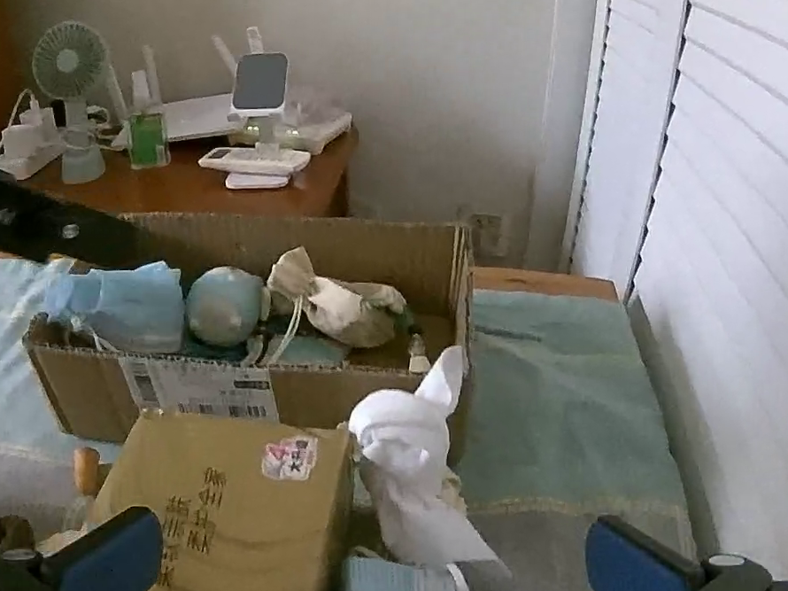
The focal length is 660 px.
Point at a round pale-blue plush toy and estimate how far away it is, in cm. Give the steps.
Position in the image: (229, 299)
Edges: (209, 344), (242, 270)
Size in pixels = √((242 − 209)² + (344 − 270)²) = 81 px
Real size ≈ 4.7 cm
Depth = focal length × real size ÷ size in pixels = 660 × 4.7 ÷ 81 = 38.3 cm
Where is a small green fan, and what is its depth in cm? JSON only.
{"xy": [72, 55], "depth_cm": 70.4}
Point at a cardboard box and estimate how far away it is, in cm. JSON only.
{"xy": [96, 391], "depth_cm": 31.5}
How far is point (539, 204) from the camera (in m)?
0.986
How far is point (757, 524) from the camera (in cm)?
26.2
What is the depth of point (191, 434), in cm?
26.5
